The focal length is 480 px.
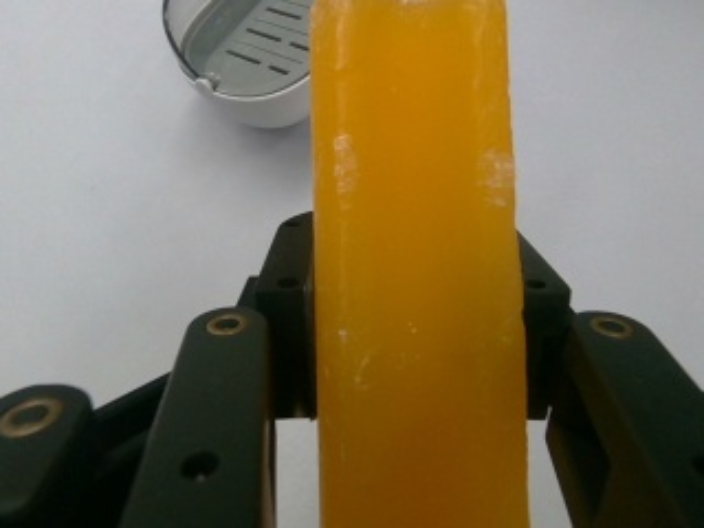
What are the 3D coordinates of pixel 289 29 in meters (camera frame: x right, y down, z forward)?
(-0.030, -0.113, 0.229)

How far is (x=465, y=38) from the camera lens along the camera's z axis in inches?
3.05

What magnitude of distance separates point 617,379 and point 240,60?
0.215 meters

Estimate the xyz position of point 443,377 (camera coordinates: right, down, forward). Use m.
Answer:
(0.014, 0.018, 0.074)

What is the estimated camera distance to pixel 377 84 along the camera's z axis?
7.7 cm

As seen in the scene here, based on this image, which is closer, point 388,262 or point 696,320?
point 388,262

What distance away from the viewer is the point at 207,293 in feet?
0.772

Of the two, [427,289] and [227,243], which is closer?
[427,289]

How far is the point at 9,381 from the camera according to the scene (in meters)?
0.225

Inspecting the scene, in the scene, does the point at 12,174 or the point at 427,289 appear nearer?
the point at 427,289

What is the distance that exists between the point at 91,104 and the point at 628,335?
0.959 feet

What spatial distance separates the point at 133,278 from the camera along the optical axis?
239mm

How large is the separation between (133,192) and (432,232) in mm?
222

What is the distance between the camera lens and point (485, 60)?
0.255 ft

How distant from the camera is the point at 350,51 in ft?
0.254

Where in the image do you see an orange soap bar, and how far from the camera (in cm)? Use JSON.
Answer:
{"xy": [412, 265], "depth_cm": 7.5}

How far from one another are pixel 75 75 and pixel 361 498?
11.69 inches

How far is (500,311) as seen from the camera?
0.076 meters
